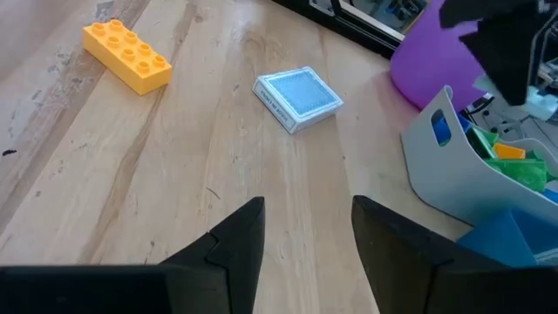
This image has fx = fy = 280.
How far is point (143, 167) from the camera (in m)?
0.195
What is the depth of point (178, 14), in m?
0.319
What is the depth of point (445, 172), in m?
0.293
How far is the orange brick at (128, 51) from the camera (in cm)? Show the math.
True span ≈ 3.5 cm
Edge pixels: (112, 71), (139, 39)
Apparent span = √((139 − 112)² + (71 − 39)²) = 42 px
Depth = focal length × true span / apparent span = 280 × 3.5 / 42 = 23.3 cm
